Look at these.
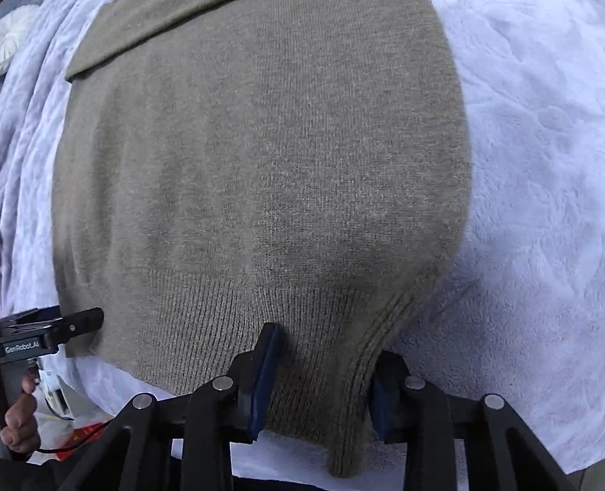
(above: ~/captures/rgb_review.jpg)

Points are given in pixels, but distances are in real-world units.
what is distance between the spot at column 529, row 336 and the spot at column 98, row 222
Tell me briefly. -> That's roughly 7.8 in.
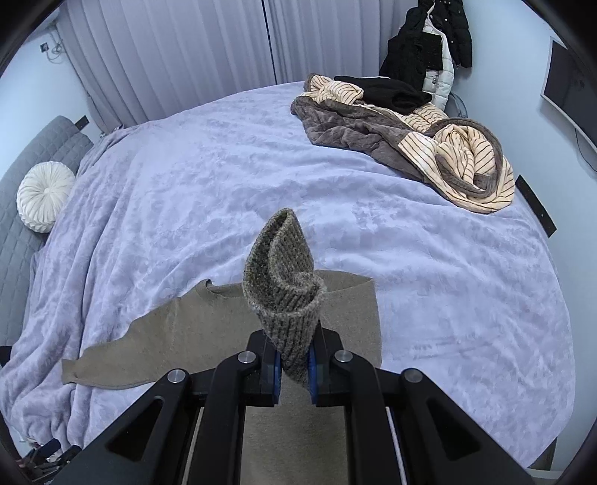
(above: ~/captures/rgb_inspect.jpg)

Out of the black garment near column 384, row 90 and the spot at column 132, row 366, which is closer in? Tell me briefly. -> Closer: the spot at column 132, row 366
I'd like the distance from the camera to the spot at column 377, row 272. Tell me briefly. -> I'd say 16.0 in.
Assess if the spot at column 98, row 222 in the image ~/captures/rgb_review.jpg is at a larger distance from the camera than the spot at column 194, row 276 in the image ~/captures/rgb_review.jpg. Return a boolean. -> true
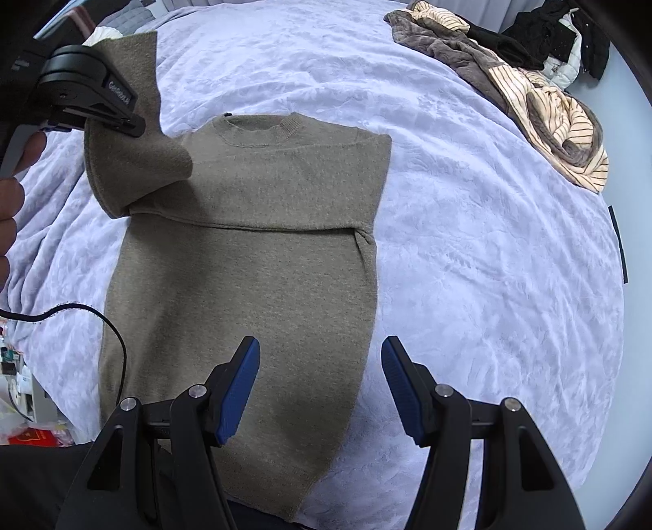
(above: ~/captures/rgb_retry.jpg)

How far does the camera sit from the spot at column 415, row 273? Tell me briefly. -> It's about 11.1 in away.
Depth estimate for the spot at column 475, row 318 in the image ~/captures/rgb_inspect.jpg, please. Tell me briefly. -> About 13.1 in from the camera.
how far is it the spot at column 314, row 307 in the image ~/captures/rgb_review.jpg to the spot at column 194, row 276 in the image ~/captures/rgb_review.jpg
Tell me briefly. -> They're about 1.9 in apart.
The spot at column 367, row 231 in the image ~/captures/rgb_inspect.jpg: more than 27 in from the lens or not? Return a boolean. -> false
